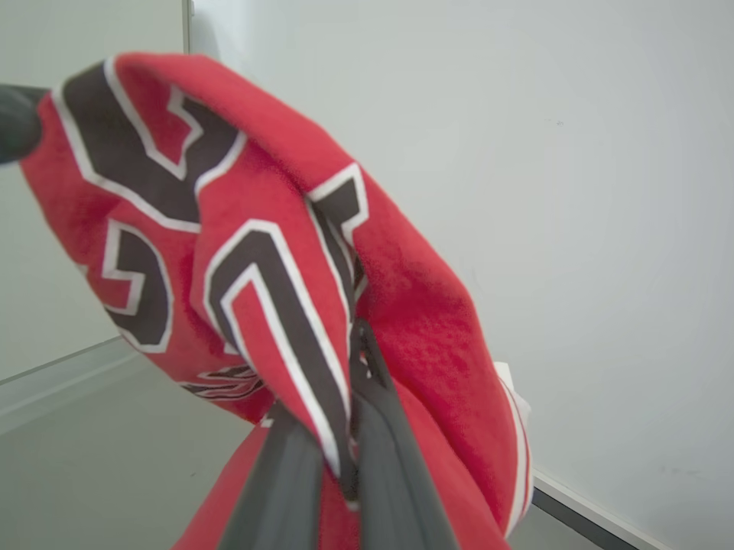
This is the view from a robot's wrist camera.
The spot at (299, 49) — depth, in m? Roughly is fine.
about 0.62 m
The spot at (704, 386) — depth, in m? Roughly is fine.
about 0.38 m
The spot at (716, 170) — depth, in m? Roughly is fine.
about 0.35 m
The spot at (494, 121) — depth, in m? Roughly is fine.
about 0.47 m
